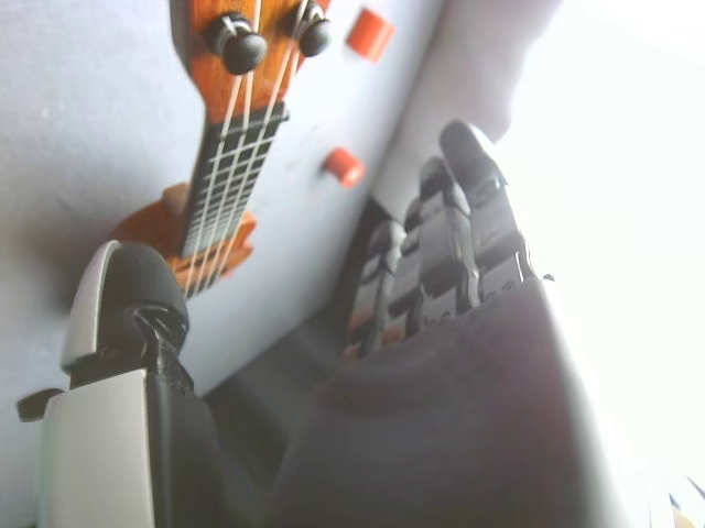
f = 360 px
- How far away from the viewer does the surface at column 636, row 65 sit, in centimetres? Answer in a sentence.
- The surface at column 636, row 65 sits 29.3 centimetres from the camera.
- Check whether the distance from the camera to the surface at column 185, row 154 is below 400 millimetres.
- Yes.
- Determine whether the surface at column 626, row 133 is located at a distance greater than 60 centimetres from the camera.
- No.
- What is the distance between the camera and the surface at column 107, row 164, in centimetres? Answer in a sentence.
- The z-distance from the camera to the surface at column 107, row 164 is 21.5 centimetres.
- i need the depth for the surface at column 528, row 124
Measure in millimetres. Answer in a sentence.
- From the lens, the surface at column 528, row 124 is about 370 millimetres away.
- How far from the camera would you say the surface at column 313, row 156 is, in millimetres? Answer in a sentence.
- From where the picture was taken, the surface at column 313, row 156 is about 371 millimetres away.
